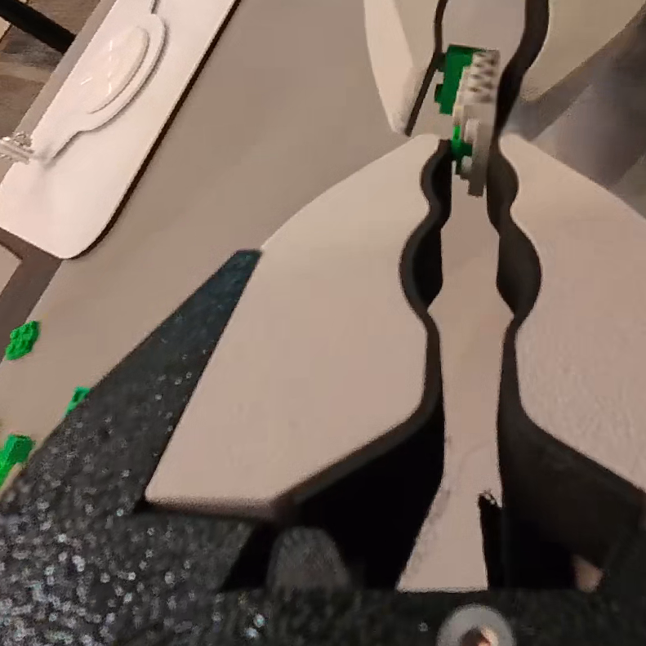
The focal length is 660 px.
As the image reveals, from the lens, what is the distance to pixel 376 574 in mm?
191

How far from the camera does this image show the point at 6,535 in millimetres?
73

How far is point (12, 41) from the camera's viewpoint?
3.371 metres

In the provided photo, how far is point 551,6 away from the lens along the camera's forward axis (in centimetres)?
13.1

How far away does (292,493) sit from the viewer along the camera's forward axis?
0.071m

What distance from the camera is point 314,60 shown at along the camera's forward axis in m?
0.296
